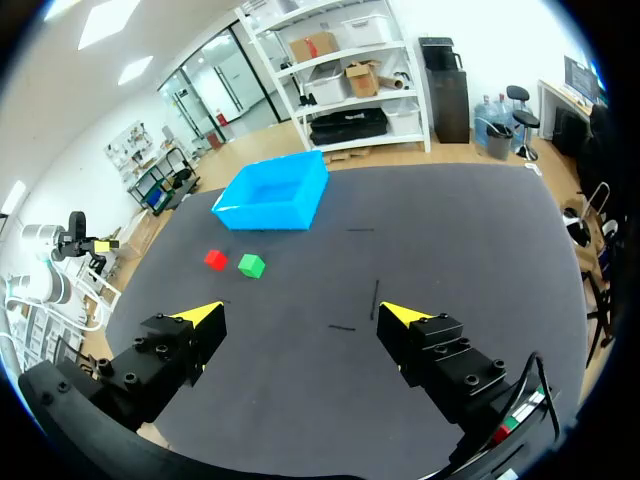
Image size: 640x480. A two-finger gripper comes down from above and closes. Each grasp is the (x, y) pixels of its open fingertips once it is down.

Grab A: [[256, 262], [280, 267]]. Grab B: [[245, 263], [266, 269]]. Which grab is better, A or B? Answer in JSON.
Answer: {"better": "B", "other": "finger_hits_object"}

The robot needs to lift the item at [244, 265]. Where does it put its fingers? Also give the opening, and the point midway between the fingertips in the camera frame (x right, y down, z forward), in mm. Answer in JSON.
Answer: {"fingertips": [[247, 283], [262, 254]], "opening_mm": 62, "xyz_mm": [-96, 64, 366]}

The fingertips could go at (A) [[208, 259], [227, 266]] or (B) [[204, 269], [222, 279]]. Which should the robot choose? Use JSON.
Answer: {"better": "A", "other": "slips"}

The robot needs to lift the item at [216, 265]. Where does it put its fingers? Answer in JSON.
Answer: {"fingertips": [[205, 271], [232, 252]]}

